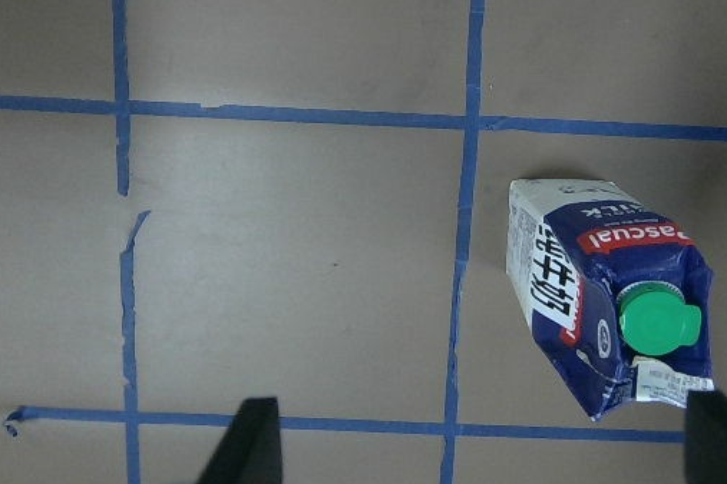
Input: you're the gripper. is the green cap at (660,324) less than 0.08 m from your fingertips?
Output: No
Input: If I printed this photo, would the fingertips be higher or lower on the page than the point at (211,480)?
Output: Higher
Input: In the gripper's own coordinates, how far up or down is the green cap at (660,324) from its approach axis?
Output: Down 0.028 m
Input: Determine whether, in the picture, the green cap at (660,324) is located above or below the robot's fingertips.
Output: Above
